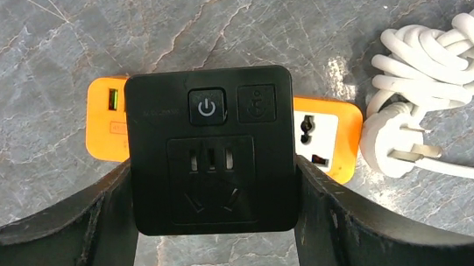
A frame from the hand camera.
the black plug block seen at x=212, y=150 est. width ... 5.8 cm.
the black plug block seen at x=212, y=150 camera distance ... 12.2 cm.
